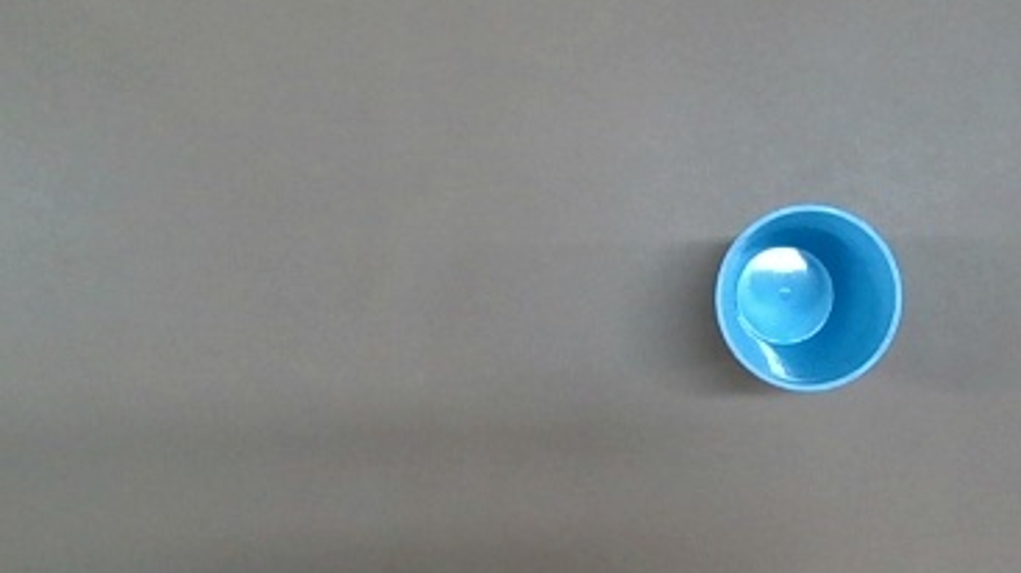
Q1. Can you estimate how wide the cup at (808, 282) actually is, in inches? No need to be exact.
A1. 4 inches

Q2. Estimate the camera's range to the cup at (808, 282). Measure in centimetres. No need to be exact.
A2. 57 centimetres

